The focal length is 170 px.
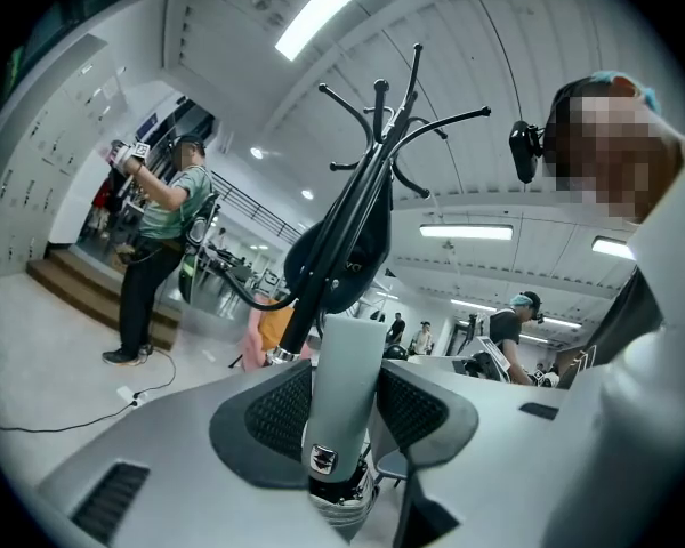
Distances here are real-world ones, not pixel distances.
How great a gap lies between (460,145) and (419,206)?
0.96 metres

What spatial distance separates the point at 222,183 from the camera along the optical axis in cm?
563.0

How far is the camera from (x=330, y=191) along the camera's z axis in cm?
298.6

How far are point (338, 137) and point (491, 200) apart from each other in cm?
197.5

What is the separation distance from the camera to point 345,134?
174.3 centimetres

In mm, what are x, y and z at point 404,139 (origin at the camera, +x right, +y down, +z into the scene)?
(121, -263, 276)

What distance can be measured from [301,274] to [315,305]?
4.8 cm

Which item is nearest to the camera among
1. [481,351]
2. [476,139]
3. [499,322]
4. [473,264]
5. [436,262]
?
[481,351]

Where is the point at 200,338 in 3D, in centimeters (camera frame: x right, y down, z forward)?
(-179.4, 81.3, 174.3)

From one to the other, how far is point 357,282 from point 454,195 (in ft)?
7.62

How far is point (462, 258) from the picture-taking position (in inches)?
117.75

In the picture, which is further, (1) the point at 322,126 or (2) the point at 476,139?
(1) the point at 322,126

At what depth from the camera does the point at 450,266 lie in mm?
3387

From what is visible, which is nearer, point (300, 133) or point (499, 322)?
point (499, 322)

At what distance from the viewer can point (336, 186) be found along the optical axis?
2.78m

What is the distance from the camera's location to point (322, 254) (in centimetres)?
24.1

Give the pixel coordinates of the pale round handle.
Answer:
(351, 359)

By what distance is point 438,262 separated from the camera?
355.2 cm
